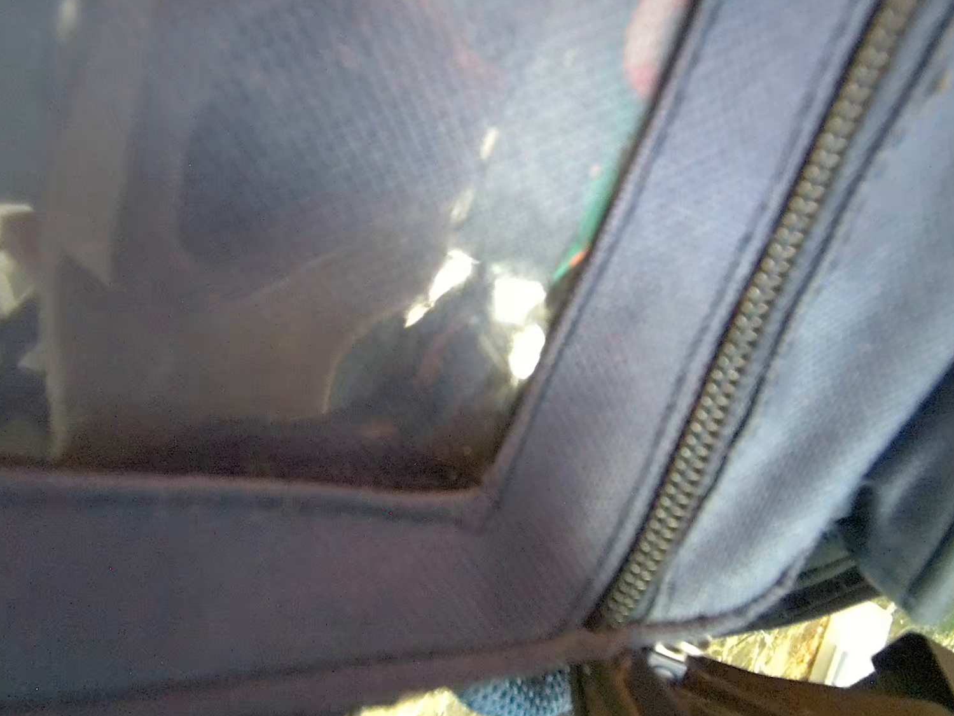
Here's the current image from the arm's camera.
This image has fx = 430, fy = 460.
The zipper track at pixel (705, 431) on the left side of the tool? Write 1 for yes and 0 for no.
0
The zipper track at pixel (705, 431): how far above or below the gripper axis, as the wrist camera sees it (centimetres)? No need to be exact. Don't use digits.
up: four centimetres
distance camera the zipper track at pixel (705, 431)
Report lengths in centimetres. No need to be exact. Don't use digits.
eight centimetres
